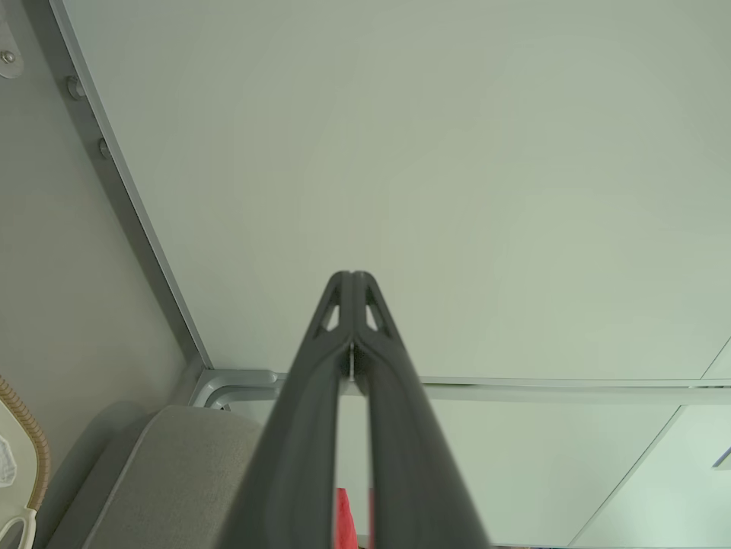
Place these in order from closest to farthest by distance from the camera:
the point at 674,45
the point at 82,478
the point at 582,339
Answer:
the point at 674,45, the point at 82,478, the point at 582,339

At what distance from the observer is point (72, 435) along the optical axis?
1.830 feet

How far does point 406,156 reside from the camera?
0.553m

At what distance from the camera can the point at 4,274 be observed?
449 millimetres

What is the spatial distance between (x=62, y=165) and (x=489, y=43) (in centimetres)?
65.3

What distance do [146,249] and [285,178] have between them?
387 mm

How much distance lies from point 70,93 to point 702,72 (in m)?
0.907

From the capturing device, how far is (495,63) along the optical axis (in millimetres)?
471

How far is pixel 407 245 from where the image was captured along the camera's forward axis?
64.5 centimetres

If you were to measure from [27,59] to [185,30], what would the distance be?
247mm

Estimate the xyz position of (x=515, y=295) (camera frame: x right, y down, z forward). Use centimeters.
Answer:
(27.1, 3.7, 68.7)

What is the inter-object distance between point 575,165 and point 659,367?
505 millimetres

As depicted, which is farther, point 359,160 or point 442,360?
point 442,360

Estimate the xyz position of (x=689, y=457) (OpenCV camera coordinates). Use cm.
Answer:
(77.4, 43.6, 90.7)

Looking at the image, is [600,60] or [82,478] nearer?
[600,60]

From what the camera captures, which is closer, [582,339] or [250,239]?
[250,239]

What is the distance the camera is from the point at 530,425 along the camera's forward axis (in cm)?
87.6

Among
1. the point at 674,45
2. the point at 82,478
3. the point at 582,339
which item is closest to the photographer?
the point at 674,45

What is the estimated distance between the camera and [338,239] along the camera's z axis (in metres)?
0.647

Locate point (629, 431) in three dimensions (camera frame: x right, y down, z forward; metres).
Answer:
(0.599, 0.358, 0.871)

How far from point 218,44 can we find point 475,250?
49.8cm

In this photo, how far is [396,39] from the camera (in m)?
0.462

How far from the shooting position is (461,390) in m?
0.849
